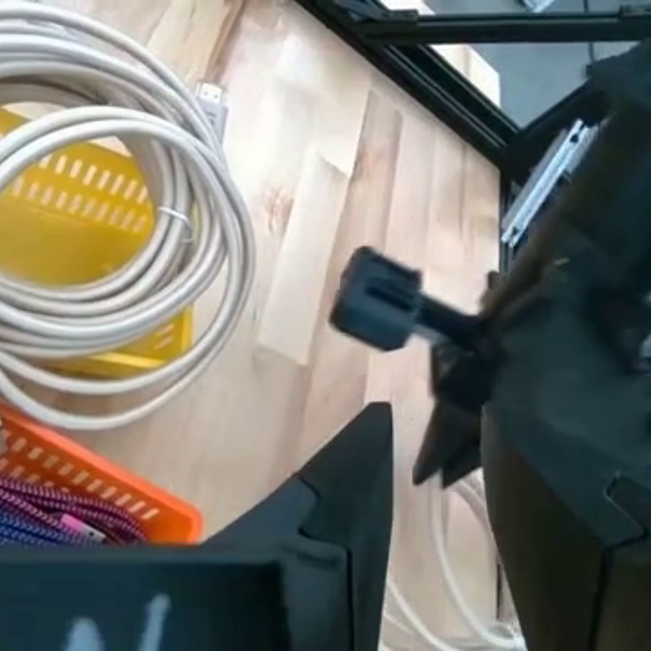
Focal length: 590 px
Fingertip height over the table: 24.8 cm
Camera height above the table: 32.4 cm
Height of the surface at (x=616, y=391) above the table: 22.4 cm
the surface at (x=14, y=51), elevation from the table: 11.8 cm
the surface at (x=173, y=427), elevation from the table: 0.0 cm
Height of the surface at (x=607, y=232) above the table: 24.4 cm
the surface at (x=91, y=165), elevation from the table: 5.1 cm
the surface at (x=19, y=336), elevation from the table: 7.3 cm
